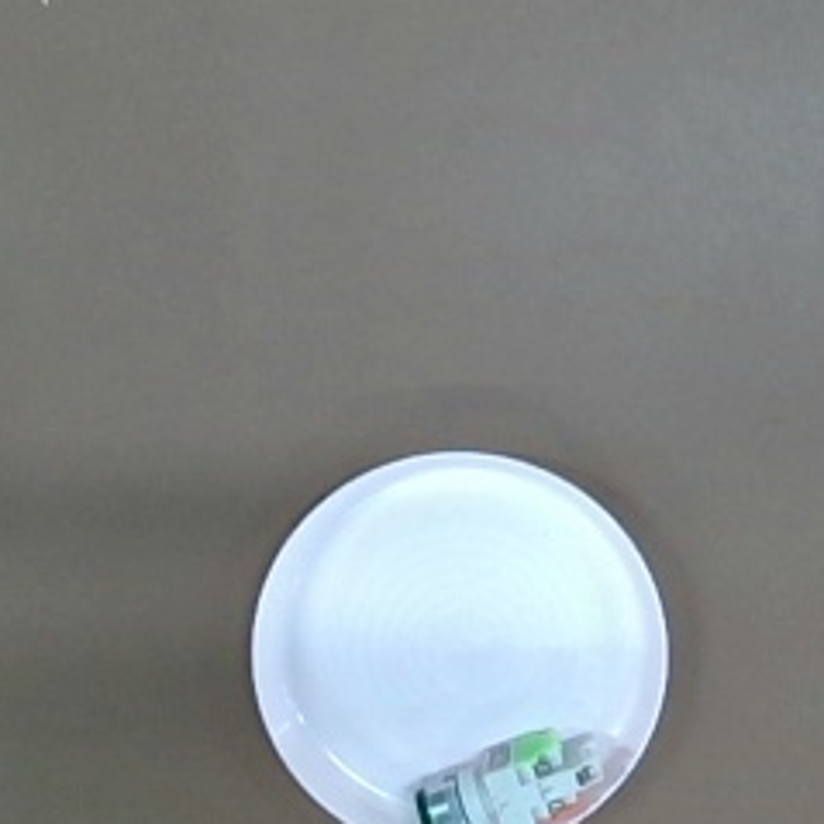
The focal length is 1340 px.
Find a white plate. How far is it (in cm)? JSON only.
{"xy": [456, 608], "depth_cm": 60.2}
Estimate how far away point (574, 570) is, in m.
0.60
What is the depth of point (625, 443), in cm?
60.1
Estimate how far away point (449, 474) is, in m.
0.59
